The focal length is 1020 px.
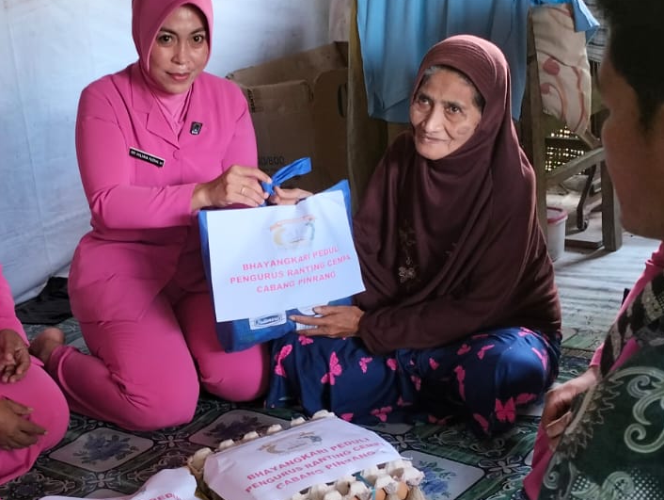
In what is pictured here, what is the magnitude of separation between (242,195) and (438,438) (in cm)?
70

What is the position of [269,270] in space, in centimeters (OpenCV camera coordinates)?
(-14, 5, 226)

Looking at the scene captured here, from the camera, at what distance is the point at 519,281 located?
7.94ft

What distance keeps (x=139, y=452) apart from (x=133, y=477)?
12cm

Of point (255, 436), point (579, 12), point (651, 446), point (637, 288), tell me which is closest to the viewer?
point (651, 446)

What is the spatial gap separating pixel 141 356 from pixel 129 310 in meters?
0.14

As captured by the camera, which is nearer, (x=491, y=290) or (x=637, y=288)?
(x=637, y=288)

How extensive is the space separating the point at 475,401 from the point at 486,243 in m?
0.37

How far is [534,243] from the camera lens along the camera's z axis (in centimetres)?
242

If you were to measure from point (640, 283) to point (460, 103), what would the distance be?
1.20 metres

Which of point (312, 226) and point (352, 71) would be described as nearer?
point (312, 226)

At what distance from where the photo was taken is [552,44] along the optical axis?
2966mm

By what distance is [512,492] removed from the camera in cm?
210

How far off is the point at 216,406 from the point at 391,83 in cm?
117

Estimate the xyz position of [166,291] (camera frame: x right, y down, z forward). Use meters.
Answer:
(-0.43, 0.11, 2.64)

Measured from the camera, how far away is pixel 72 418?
250cm

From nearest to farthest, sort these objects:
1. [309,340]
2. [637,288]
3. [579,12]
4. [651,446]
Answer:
[651,446]
[637,288]
[309,340]
[579,12]

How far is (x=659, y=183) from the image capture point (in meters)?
0.81

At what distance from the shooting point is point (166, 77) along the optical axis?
245cm

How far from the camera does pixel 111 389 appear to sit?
241cm

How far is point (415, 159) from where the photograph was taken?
98.9 inches

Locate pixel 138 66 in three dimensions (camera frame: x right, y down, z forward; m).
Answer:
(-0.48, -0.46, 2.52)

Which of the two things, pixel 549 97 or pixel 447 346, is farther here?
pixel 549 97
